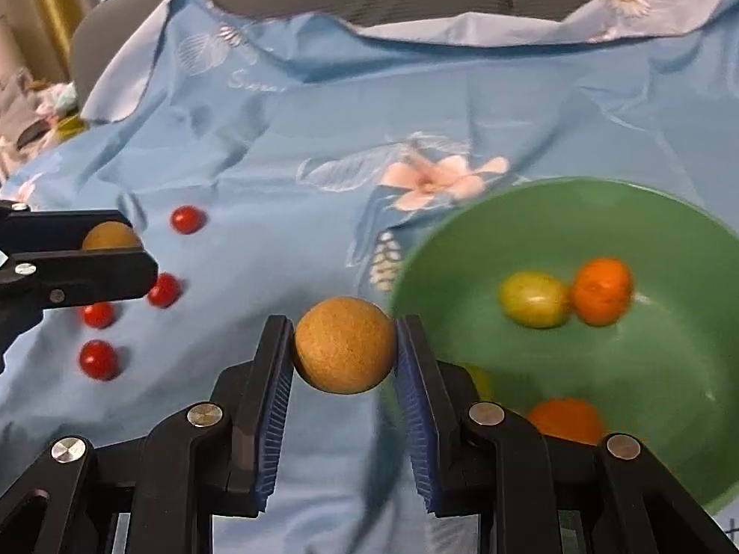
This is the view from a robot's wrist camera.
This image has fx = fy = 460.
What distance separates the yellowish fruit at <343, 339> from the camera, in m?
The yellowish fruit at <343, 339> sits 0.105 m from the camera.

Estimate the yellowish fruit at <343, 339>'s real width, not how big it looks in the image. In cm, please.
The yellowish fruit at <343, 339> is roughly 2.4 cm across.

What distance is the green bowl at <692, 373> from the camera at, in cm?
From the viewpoint of this photo, the green bowl at <692, 373> is 19.4 cm away.

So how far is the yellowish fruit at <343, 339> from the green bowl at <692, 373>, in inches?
The yellowish fruit at <343, 339> and the green bowl at <692, 373> are 8.9 in apart.

